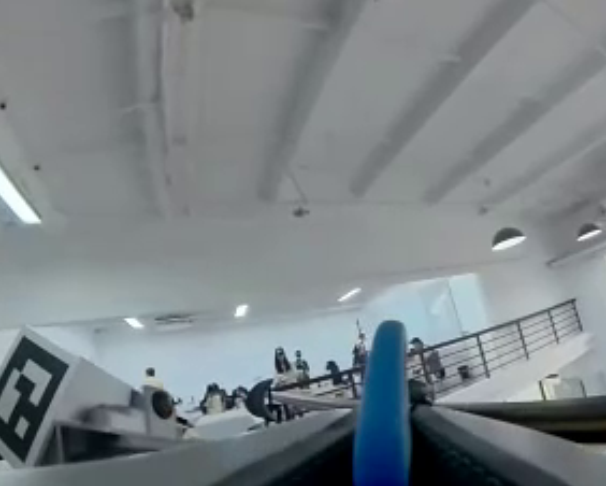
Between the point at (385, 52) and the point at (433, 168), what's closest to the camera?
Looks like the point at (385, 52).

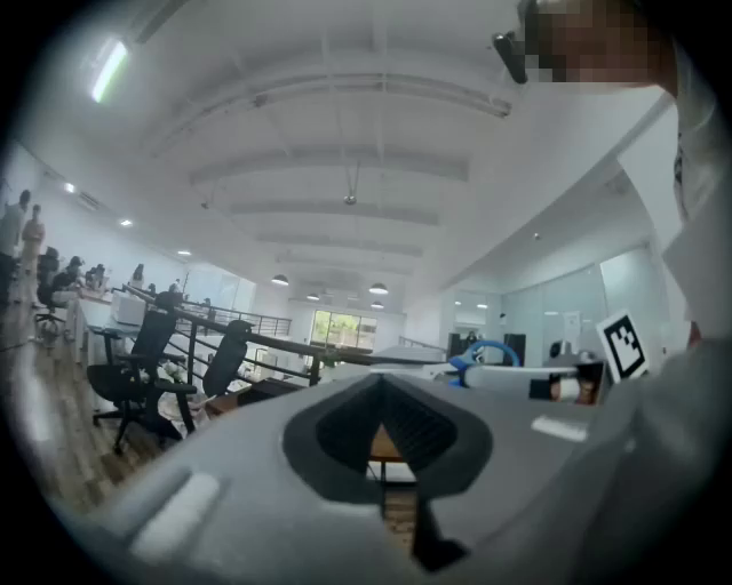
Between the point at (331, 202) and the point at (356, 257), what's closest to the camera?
Looks like the point at (331, 202).

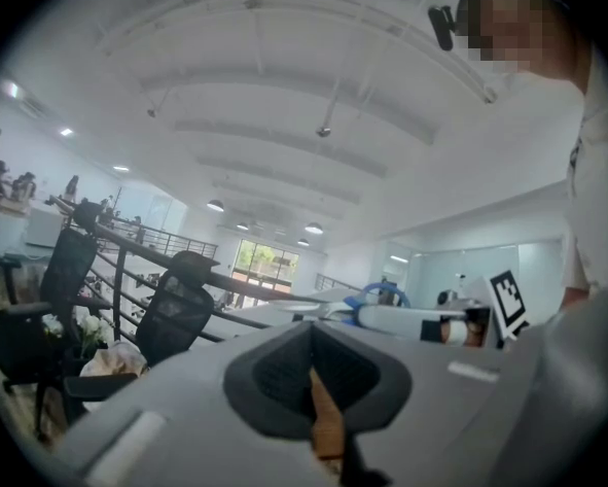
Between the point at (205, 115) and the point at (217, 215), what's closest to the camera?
Looks like the point at (205, 115).

